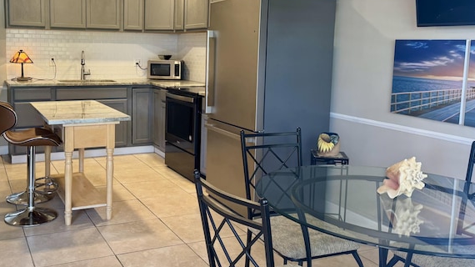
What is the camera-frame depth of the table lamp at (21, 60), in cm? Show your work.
Edge pixels: (21, 49), (21, 81)
Physical size parallel to the image plane ~ 38.9 cm
Apparent size = 81 - 49 = 32 px
Focal length ~ 460 px
Distance from the camera = focal length * physical size / apparent size = 460 * 38.9 / 32 = 559.2 cm
